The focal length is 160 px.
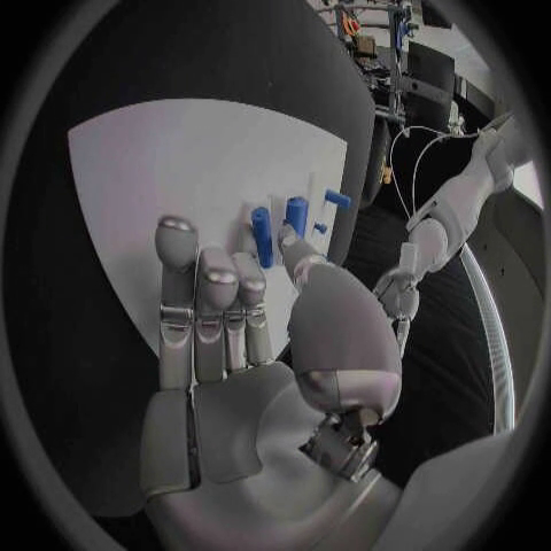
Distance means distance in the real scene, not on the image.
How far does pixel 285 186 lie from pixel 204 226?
0.340 feet

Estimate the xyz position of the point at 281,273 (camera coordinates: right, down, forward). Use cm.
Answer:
(1.6, -0.2, 23.6)

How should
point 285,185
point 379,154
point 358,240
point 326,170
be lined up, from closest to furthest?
point 285,185 < point 326,170 < point 379,154 < point 358,240

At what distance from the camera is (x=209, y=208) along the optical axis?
0.110 metres

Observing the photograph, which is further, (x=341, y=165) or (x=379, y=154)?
(x=379, y=154)

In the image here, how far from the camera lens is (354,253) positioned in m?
1.404

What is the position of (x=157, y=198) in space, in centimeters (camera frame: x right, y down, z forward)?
(-7.1, -3.9, 7.7)

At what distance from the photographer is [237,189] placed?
123 millimetres

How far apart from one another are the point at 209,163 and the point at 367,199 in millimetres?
1433

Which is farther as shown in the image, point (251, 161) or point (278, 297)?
point (278, 297)

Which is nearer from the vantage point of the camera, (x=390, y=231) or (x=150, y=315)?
(x=150, y=315)

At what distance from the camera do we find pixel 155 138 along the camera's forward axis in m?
0.061

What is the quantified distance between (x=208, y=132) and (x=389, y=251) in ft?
6.312

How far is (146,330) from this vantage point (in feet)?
0.316

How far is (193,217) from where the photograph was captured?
0.335ft

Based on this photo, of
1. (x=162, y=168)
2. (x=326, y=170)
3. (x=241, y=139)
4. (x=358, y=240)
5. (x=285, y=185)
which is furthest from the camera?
(x=358, y=240)

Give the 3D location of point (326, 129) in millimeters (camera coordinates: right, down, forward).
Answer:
(90, -193, 202)

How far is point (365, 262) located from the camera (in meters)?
1.335

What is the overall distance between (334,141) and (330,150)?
0.084 ft

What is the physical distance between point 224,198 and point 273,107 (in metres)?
0.091

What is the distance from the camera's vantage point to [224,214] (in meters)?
0.123

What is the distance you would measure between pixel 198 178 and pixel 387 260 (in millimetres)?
1789

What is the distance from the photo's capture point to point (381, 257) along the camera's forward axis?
137.4cm
